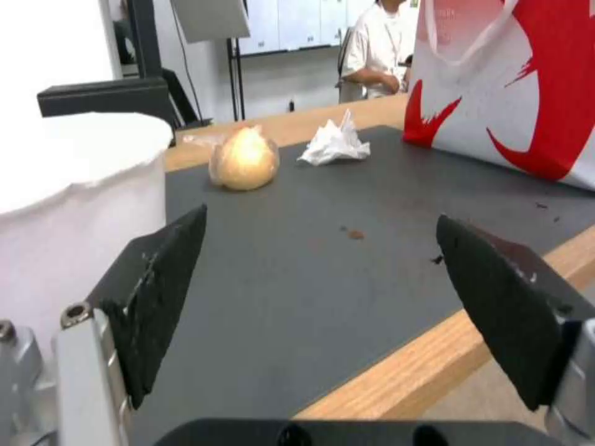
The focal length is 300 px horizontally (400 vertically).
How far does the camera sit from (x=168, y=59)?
265.0 centimetres

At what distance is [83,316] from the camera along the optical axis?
0.073 m

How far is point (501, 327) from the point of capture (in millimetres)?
89

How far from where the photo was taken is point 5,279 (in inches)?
5.89

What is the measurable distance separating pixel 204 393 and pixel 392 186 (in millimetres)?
304

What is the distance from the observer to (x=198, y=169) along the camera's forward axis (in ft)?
1.552

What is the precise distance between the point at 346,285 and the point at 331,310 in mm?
27

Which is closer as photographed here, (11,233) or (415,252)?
(11,233)

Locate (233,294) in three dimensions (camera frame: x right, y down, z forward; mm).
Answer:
(-51, 43, 244)

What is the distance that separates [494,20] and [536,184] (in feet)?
0.529

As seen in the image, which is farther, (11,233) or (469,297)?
(11,233)

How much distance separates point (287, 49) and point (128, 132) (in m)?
2.949

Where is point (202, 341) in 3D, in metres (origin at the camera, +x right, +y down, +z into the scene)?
(-0.066, 0.061, 0.208)

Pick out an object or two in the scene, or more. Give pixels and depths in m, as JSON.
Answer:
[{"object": "baggie", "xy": [242, 160], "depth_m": 0.385}]

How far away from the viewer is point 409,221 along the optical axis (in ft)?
1.054

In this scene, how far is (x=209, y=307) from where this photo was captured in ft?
0.767

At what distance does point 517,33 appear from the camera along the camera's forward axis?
334 mm

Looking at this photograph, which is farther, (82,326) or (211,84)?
(211,84)
